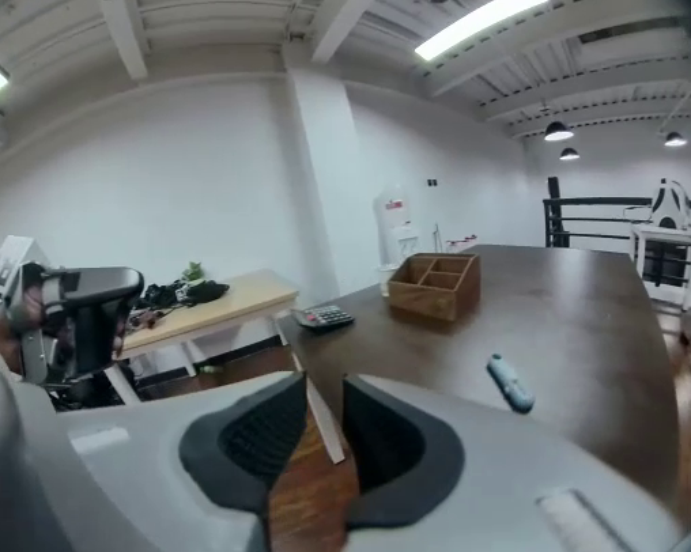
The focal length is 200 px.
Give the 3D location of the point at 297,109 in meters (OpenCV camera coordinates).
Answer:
(-0.371, -1.411, 1.425)

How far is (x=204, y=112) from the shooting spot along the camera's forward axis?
1.176 m

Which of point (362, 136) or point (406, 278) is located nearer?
point (406, 278)

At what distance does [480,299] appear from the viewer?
469 millimetres

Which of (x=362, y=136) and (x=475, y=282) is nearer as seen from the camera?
(x=475, y=282)

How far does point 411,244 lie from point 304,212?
1080 millimetres

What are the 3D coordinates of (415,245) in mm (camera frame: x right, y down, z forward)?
(703, -304, 2025)

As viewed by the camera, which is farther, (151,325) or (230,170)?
(230,170)

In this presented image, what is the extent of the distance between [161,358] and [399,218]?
8.376ft

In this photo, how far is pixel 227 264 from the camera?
1507mm

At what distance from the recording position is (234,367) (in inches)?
60.84

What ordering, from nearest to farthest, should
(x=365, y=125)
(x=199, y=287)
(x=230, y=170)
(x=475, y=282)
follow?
(x=475, y=282) < (x=199, y=287) < (x=230, y=170) < (x=365, y=125)

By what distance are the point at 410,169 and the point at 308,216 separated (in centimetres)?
142.8

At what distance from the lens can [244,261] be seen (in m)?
1.570

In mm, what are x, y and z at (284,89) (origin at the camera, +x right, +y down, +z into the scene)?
(-507, -1732, 1453)

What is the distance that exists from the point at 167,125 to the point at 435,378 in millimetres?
2166

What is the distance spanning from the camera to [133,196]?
1.035 m

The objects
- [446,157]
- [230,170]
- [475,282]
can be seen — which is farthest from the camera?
[446,157]

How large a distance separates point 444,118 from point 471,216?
151.6cm

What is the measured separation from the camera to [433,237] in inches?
102.40

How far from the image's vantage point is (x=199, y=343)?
1479 mm

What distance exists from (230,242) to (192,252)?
317mm

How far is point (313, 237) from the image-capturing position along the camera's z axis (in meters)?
1.840
